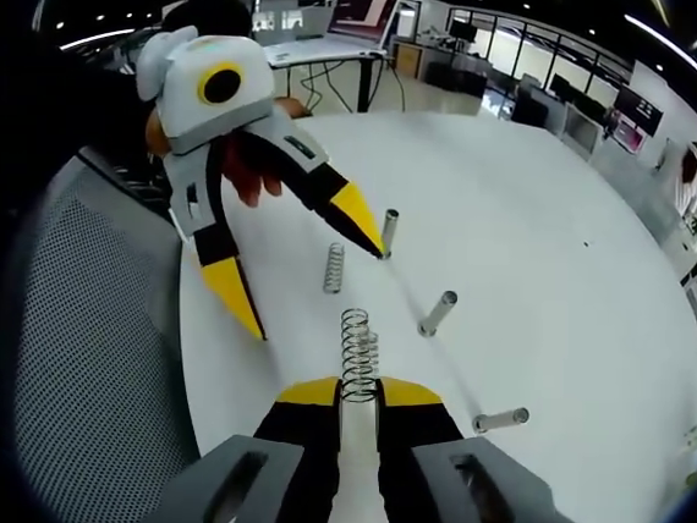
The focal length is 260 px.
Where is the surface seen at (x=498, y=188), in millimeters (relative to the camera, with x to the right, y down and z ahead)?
(254, -125, 376)

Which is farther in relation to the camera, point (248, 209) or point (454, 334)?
point (248, 209)

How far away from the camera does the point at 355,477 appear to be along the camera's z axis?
13.8cm

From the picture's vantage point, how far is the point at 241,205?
31.2 cm

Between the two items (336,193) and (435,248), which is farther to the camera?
(435,248)

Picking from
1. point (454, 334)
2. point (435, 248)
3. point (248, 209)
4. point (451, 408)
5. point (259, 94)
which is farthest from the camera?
point (248, 209)

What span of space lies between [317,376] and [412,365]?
0.255 feet

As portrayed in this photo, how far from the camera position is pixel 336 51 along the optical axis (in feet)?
1.381

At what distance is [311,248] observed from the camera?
0.270m

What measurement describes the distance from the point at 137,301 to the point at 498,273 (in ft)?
1.264

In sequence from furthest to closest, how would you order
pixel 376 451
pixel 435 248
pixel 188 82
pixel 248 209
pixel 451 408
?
pixel 248 209, pixel 435 248, pixel 451 408, pixel 376 451, pixel 188 82

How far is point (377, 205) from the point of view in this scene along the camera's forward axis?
319 millimetres

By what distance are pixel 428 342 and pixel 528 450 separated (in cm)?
14.8

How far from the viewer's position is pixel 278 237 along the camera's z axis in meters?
0.278

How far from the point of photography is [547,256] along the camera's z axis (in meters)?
0.286

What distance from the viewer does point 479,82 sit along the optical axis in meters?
3.301

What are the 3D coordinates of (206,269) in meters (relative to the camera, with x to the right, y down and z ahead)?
(-0.077, 0.004, 0.125)

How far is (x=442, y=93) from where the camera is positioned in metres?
3.417

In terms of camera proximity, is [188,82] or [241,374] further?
[241,374]

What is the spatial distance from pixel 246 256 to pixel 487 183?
15.18 inches

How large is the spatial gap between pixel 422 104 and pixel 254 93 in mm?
3384

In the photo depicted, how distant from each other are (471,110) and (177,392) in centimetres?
414.7

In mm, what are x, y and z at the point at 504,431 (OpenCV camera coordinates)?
(132, 144, 154)
